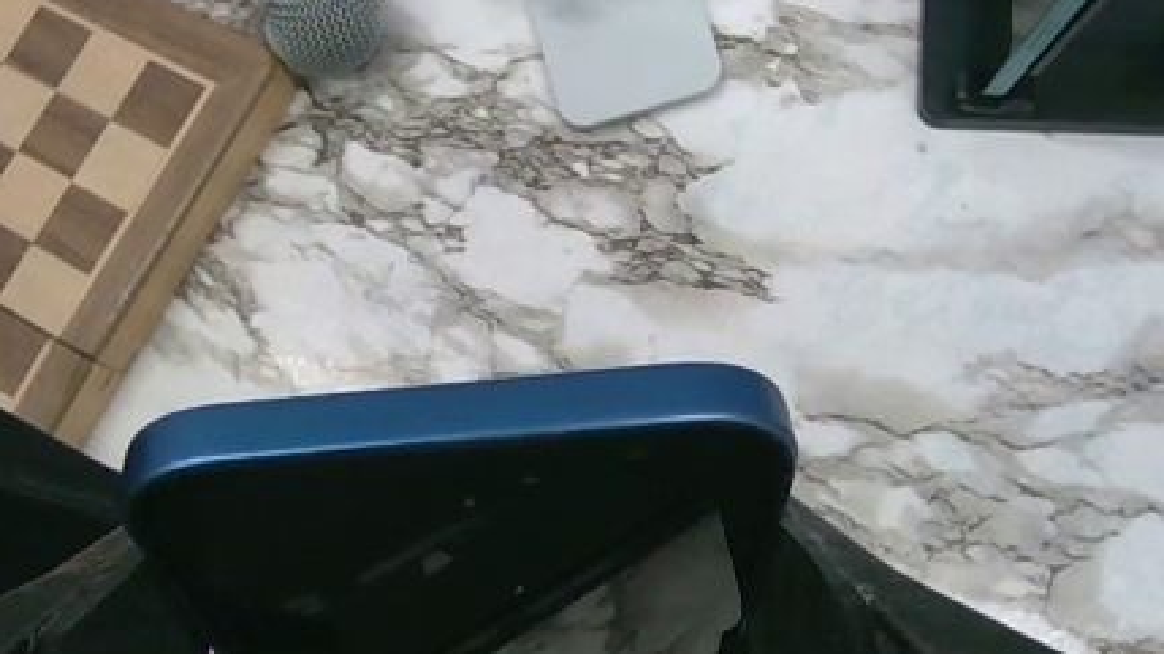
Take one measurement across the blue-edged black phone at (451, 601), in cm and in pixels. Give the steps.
Actual size: about 6.9 cm
Edges: (202, 624), (751, 575)
Size in the image = sqrt((751 - 202)^2 + (624 - 575)^2) = 551 px
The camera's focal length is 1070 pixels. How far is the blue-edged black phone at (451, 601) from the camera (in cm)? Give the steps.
Distance from the camera = focal length * actual size / size in the image = 1070 * 6.9 / 551 = 13.4 cm
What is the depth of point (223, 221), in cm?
44.7
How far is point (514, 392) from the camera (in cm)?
10.7
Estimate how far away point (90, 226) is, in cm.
42.8
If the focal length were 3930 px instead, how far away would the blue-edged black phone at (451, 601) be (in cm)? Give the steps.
Distance from the camera = focal length * actual size / size in the image = 3930 * 6.9 / 551 = 49.2 cm
